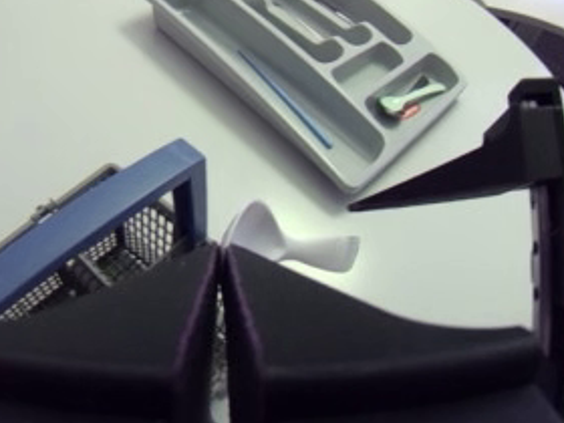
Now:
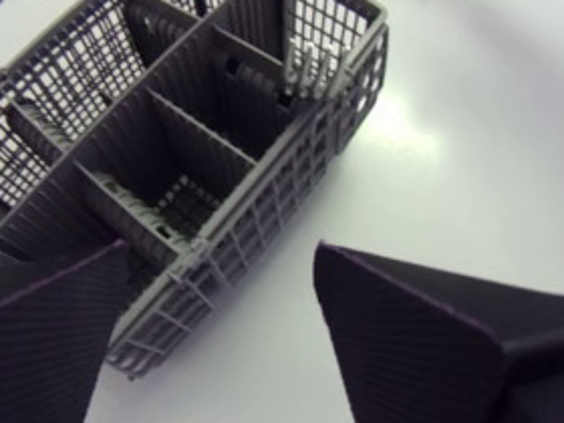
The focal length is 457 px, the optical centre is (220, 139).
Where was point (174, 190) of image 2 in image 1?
hidden
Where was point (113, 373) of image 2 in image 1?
out of view
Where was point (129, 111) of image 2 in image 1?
hidden
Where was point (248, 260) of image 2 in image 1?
out of view
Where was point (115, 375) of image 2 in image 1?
out of view
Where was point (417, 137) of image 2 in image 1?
hidden
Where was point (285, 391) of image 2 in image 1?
out of view
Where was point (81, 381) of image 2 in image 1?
on the gripper
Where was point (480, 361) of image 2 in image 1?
on the gripper
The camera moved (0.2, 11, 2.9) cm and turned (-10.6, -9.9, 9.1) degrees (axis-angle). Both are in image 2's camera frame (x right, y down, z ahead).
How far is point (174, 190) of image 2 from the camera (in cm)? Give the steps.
In image 1: hidden, so can't triangulate
Depth by eye: about 30.1 cm
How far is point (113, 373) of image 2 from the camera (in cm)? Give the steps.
In image 1: out of view, so can't triangulate
Depth by eye: about 25.7 cm
